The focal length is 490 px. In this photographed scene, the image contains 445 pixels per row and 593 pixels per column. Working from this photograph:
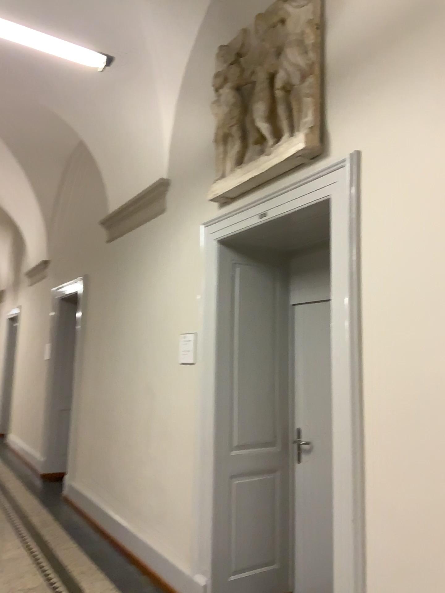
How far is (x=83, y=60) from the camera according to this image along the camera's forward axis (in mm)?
2297

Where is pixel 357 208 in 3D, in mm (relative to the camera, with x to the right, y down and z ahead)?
(607, -366, 2215)

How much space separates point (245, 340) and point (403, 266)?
1.50 meters

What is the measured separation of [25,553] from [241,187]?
321 cm

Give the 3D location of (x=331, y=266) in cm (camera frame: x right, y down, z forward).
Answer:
(51, -11, 230)

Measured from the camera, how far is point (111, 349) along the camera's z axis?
467cm

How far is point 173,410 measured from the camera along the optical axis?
11.7ft

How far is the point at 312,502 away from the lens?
3.25 m

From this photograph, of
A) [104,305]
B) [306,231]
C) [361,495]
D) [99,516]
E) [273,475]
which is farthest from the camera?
[104,305]

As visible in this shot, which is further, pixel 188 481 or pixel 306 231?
pixel 188 481

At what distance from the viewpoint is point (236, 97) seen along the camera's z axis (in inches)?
121

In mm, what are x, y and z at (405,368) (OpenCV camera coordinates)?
(726, 309, 1950)

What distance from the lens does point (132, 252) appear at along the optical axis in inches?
183

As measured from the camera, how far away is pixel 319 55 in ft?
8.32

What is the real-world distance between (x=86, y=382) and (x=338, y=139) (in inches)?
126

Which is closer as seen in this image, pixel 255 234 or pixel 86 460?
pixel 255 234

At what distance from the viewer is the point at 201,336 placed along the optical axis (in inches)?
128

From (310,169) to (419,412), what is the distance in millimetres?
1273

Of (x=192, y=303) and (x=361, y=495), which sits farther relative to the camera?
(x=192, y=303)

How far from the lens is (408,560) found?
6.13 ft

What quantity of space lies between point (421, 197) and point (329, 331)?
46.1 inches

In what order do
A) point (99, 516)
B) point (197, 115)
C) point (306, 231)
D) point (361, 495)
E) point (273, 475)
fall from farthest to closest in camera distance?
point (99, 516)
point (197, 115)
point (273, 475)
point (306, 231)
point (361, 495)

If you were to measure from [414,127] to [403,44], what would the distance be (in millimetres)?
400
